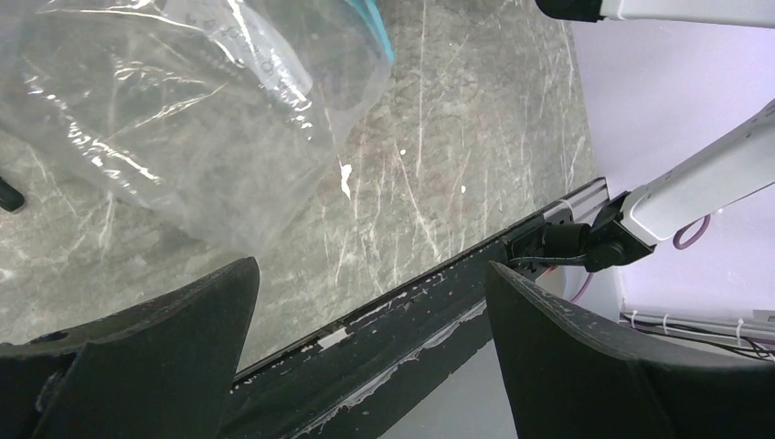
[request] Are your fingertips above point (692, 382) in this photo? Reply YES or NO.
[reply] YES
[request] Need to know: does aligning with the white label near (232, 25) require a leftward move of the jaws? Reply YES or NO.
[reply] YES
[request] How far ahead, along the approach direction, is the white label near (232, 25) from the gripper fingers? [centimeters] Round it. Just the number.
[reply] 24
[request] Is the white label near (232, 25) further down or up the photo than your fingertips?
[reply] up
